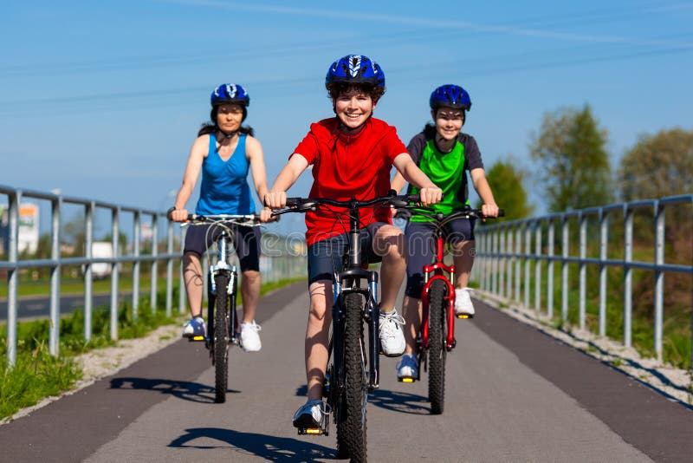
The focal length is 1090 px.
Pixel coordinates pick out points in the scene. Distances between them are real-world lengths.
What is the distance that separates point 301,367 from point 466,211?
2.88 meters

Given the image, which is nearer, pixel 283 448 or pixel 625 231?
pixel 283 448

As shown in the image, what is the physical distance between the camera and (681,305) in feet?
53.9

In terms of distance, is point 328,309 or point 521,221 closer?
point 328,309

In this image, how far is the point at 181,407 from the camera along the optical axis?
7156 millimetres

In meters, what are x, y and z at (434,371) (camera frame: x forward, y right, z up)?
(6.76, 0.55, -0.87)

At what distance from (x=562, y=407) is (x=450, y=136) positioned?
2.01 meters

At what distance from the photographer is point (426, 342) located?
695 centimetres

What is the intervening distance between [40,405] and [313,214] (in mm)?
2812

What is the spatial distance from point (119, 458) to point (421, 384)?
3.51m

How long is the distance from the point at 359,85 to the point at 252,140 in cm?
291

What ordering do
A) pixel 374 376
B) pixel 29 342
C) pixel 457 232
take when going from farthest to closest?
pixel 29 342
pixel 457 232
pixel 374 376

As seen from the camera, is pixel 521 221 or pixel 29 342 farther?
pixel 521 221

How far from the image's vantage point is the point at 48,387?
25.2 feet

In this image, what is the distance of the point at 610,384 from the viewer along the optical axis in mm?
8336

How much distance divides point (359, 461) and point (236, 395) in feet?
10.3

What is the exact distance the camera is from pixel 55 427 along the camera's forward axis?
6250 mm

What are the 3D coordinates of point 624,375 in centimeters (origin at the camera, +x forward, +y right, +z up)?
(889, 228, -118)

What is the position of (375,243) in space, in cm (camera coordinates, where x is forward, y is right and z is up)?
(529, 14, -6)

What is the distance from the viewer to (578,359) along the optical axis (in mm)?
10227

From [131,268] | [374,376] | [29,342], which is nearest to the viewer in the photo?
[374,376]

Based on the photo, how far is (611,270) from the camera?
17.5 meters

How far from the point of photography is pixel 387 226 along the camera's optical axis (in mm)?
5293
